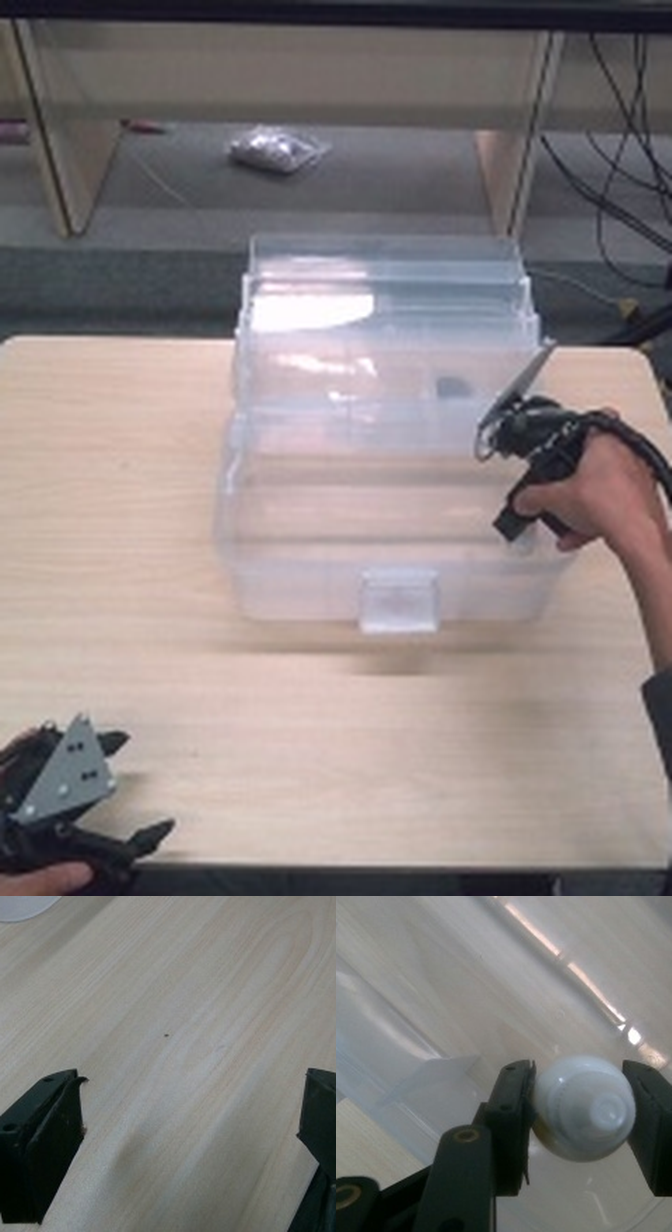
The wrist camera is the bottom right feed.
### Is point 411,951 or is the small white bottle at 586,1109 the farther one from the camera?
It would be point 411,951.

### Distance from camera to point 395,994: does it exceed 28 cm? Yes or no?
no

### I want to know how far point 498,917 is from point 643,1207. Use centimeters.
Somewhere around 21.3 cm.

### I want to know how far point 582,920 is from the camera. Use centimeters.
18.9 cm.

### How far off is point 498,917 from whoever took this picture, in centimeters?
I'd estimate 19.6 cm.

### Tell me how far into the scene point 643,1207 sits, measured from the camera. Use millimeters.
197 mm from the camera.

